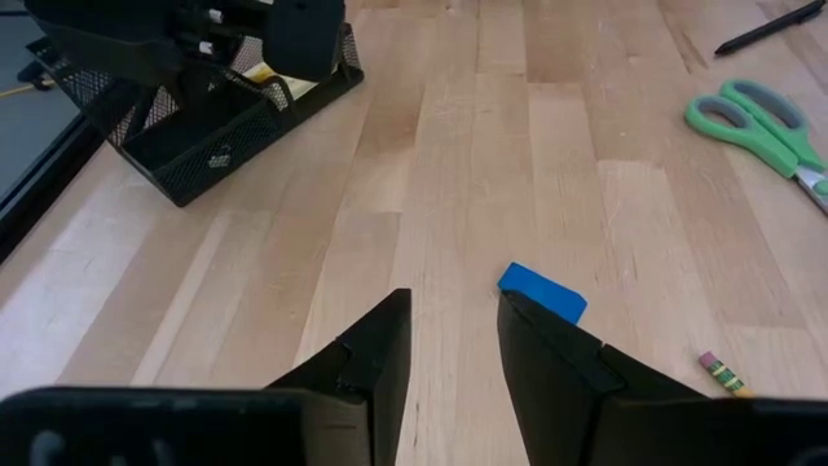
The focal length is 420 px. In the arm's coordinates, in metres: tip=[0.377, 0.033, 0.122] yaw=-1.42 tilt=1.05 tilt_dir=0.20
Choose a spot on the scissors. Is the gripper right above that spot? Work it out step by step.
Scissors: at (769, 130)
Going straight down, the gripper lands at: (461, 441)
Gap right in the picture ~ 0.240 m
Gap up in the picture ~ 0.201 m
Picture right, in the arm's axes = (cos(yaw), sin(yaw)) = (cos(-1.42), sin(-1.42)) = (0.150, -0.989)
Picture up, in the arm's axes = (-sin(yaw), cos(yaw)) = (0.989, 0.150)
Move = gap right * picture right + gap up * picture up = 0.240 * (0.150, -0.989) + 0.201 * (0.989, 0.150) = (0.235, -0.207) m
New position = tip + move = (0.377, 0.033) + (0.235, -0.207) = (0.612, -0.174) m
Length of the move = sqrt(0.235**2 + (-0.207)**2) = 0.313 m
Lined up (within 0.02 m)? 0.313 >= 0.02, so no
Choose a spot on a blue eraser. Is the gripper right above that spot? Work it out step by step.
Blue eraser: at (522, 280)
Going straight down, the gripper lands at: (461, 441)
Gap right in the picture ~ 0.043 m
Gap up in the picture ~ 0.088 m
Picture right, in the arm's axes = (cos(yaw), sin(yaw)) = (cos(-1.42), sin(-1.42)) = (0.150, -0.989)
Picture up, in the arm's axes = (-sin(yaw), cos(yaw)) = (0.989, 0.150)
Move = gap right * picture right + gap up * picture up = 0.043 * (0.150, -0.989) + 0.088 * (0.989, 0.150) = (0.093, -0.029) m
New position = tip + move = (0.377, 0.033) + (0.093, -0.029) = (0.470, 0.004) m
Length of the move = sqrt(0.093**2 + (-0.029)**2) = 0.097 m
Lined up (within 0.02 m)? 0.097 >= 0.02, so no
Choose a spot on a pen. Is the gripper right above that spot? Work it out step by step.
Pen: at (743, 39)
Going straight down, the gripper lands at: (461, 441)
Gap right in the picture ~ 0.279 m
Gap up in the picture ~ 0.328 m
Picture right, in the arm's axes = (cos(yaw), sin(yaw)) = (cos(-1.42), sin(-1.42)) = (0.150, -0.989)
Picture up, in the arm's axes = (-sin(yaw), cos(yaw)) = (0.989, 0.150)
Move = gap right * picture right + gap up * picture up = 0.279 * (0.150, -0.989) + 0.328 * (0.989, 0.150) = (0.366, -0.227) m
New position = tip + move = (0.377, 0.033) + (0.366, -0.227) = (0.743, -0.194) m
Length of the move = sqrt(0.366**2 + (-0.227)**2) = 0.431 m
Lined up (within 0.02 m)? 0.431 >= 0.02, so no
